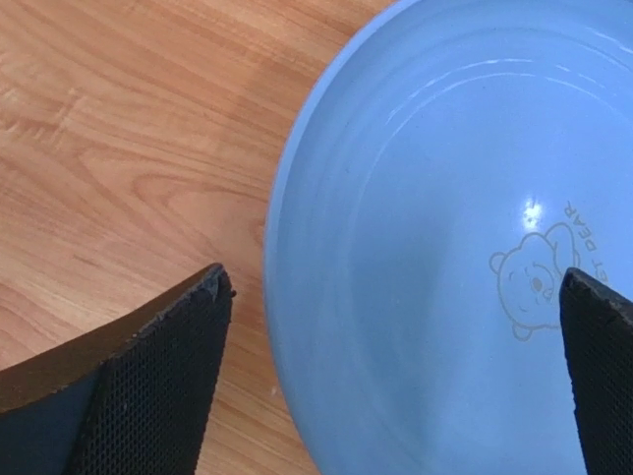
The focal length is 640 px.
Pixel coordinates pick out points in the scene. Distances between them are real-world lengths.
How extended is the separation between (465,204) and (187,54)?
11.2cm

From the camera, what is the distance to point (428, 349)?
0.696 ft

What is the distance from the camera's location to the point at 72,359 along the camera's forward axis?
97mm

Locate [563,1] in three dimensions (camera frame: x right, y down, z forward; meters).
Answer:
(0.084, -0.080, 0.204)

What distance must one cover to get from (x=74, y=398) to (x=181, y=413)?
0.039 meters

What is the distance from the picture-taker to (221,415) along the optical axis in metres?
0.217

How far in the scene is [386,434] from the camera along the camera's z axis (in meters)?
0.201

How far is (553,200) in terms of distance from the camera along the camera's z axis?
0.223 m

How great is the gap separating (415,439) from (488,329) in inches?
1.74

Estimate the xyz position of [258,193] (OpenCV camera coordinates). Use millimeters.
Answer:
(-20, -16, 228)

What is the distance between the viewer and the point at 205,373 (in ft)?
0.442

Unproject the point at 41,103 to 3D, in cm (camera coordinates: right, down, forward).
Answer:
(-9.1, -4.5, 22.4)

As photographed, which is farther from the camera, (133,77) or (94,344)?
(133,77)

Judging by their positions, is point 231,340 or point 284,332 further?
point 231,340

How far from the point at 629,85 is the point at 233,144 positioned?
5.71 inches

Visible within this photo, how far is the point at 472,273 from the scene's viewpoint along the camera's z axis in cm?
21.8

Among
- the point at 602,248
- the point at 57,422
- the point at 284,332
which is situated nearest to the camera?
the point at 57,422

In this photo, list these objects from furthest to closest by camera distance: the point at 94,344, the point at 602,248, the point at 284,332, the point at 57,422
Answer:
the point at 602,248
the point at 284,332
the point at 94,344
the point at 57,422

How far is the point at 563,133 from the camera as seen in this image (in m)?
0.221

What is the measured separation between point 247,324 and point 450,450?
79mm

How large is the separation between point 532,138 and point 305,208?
8.9cm

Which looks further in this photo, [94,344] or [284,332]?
[284,332]

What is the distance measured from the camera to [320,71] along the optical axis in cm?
23.6
